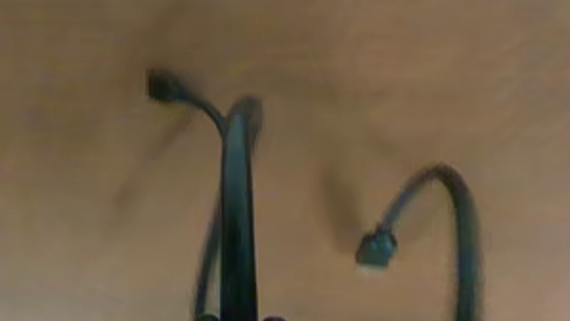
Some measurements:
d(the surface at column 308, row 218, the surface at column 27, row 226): 165 mm
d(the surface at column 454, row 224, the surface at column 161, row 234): 153 mm
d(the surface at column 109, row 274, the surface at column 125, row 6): 154 mm
